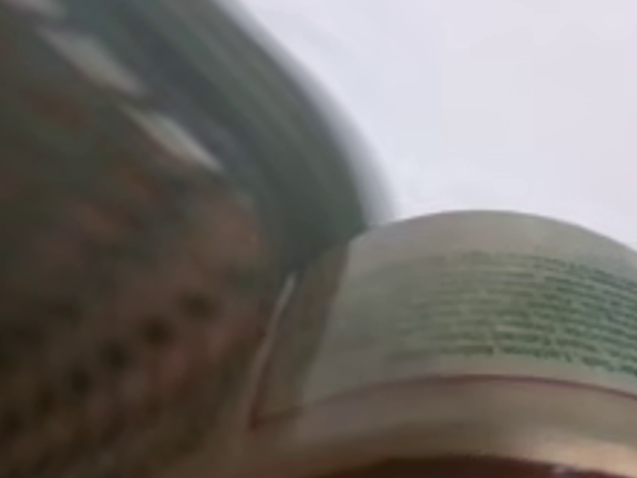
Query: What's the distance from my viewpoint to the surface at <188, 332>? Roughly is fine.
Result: About 14 in.
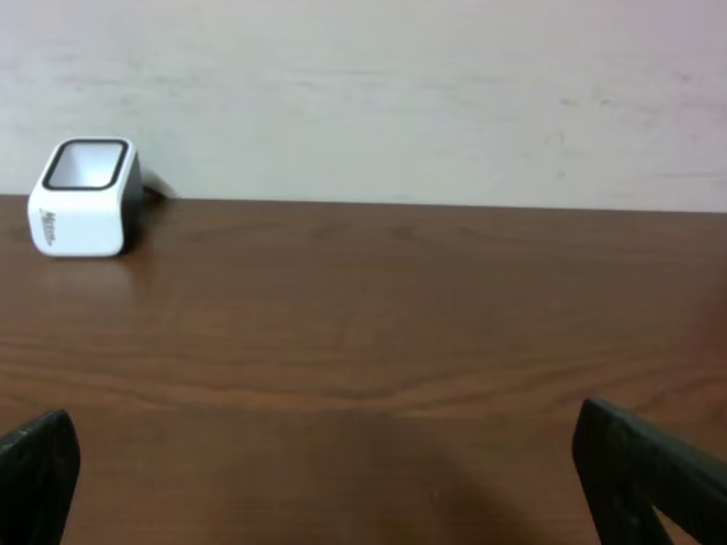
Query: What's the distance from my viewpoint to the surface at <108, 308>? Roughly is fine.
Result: About 16 in.
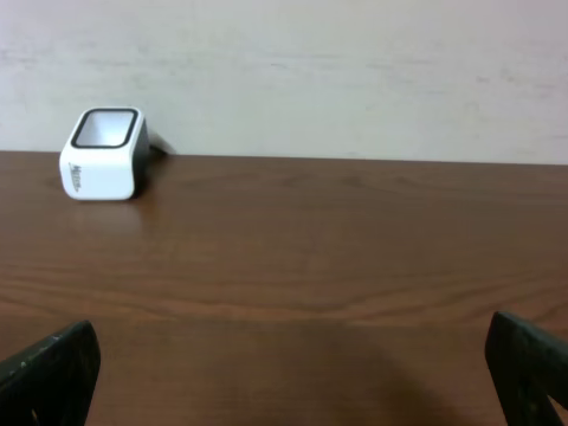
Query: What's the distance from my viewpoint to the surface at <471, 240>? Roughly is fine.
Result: About 17 in.
